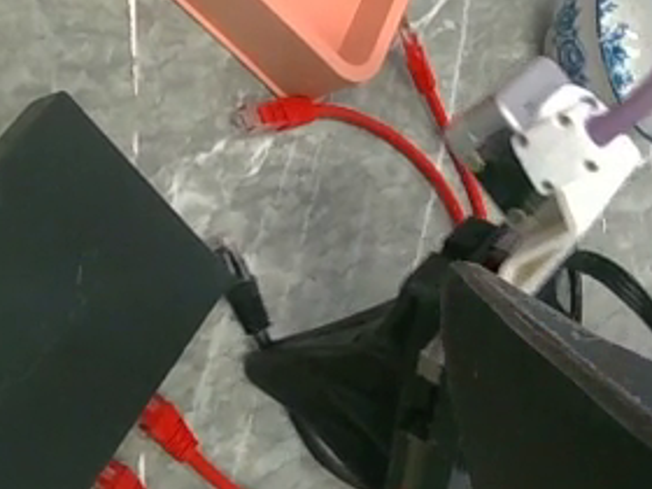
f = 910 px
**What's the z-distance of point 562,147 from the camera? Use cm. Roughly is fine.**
26 centimetres

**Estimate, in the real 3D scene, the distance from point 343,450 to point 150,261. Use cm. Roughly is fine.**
10 centimetres

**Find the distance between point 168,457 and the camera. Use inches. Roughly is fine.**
14 inches

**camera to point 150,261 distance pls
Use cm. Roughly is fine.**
33 centimetres

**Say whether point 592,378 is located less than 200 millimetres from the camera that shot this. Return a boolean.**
true

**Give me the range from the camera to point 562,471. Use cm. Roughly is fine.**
10 centimetres

